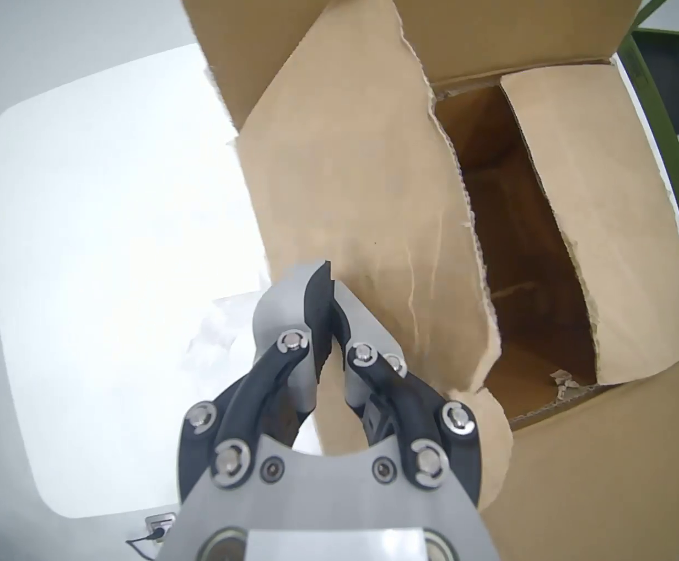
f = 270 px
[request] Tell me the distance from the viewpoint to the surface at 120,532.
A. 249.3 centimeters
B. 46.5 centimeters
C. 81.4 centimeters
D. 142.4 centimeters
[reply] C. 81.4 centimeters
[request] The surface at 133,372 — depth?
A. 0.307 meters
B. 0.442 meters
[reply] A. 0.307 meters
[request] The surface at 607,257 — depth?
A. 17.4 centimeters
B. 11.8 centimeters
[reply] A. 17.4 centimeters
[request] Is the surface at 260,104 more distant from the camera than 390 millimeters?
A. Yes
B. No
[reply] B. No
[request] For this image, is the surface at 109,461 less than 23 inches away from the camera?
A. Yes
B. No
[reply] A. Yes
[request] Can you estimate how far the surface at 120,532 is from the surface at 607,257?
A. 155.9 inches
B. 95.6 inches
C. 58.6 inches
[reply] C. 58.6 inches
